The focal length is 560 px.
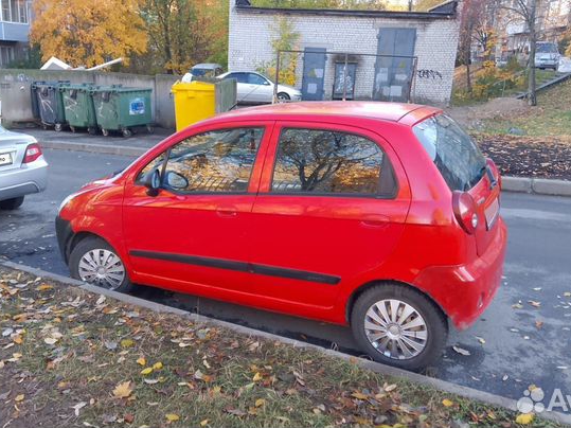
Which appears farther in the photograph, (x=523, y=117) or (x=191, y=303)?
(x=523, y=117)

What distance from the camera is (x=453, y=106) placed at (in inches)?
944

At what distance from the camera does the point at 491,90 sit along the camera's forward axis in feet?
88.1

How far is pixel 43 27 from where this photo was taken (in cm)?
3162

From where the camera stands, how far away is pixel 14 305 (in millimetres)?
4222

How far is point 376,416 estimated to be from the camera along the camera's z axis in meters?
2.96

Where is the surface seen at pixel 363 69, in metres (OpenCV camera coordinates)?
(3.27, -6.07, 23.71)

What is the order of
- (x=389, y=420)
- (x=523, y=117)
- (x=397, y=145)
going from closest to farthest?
(x=389, y=420) < (x=397, y=145) < (x=523, y=117)

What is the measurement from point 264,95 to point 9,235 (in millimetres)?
15599

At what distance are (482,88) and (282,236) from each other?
25.4 m

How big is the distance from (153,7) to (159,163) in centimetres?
3341

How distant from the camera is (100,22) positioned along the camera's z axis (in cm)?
3200

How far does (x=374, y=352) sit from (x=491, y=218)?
47.3 inches

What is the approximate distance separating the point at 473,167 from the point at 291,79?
66.8 ft

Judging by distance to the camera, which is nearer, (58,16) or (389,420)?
(389,420)

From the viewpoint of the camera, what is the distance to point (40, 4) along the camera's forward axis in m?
32.0

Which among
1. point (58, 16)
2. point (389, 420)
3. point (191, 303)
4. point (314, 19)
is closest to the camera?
point (389, 420)

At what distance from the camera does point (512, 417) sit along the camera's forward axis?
2.97 metres

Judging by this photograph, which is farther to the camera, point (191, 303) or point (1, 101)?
point (1, 101)

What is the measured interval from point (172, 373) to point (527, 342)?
99.5 inches

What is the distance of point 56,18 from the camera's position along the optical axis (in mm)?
31109

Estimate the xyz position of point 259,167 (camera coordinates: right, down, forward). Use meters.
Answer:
(-0.19, -0.32, 3.88)

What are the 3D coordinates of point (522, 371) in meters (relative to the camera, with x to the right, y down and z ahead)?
(1.54, 1.02, 3.74)
